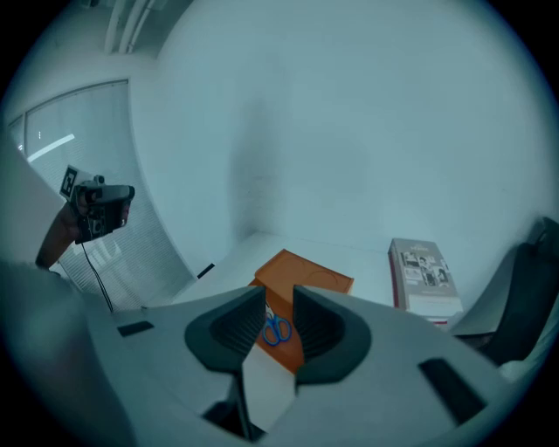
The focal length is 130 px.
Which sits closer to the camera, the spot at pixel (196, 242) or the spot at pixel (216, 162), in this frame?
The spot at pixel (216, 162).

How far from the camera would you say the spot at pixel (381, 223) is in mm? A rough figure will do.
About 386mm.

Is the spot at pixel (264, 332) or is the spot at pixel (315, 221) the farther one from the camera?
The spot at pixel (315, 221).

What is the distance between the spot at pixel (381, 223) and the spot at pixel (276, 221), measured point to point in mm? A rough figure will do.
About 444mm.

Give me the range from the camera to the spot at pixel (276, 221). Report lengths in mm. A rough figure will do.
About 641mm.

Quick one: depth of the spot at pixel (297, 338) in mm? A rough figure will do.
About 248mm.

How much is the distance from the spot at pixel (216, 162) to the spot at pixel (196, 242) in mm? A rough figure will do.
About 935mm.

